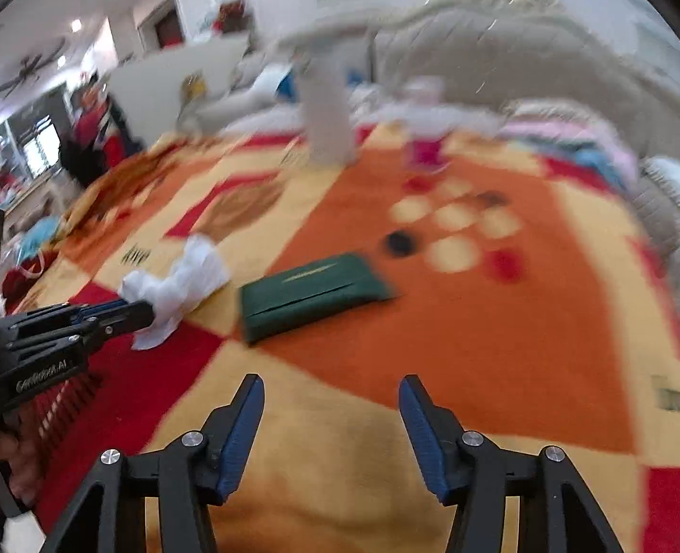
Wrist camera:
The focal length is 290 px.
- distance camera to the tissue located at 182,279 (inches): 6.9
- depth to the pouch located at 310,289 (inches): 6.8
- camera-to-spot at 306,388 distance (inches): 5.4
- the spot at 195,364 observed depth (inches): 6.2
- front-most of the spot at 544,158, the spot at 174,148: spot at 544,158
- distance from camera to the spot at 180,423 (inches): 5.0
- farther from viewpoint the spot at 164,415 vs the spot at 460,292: spot at 460,292
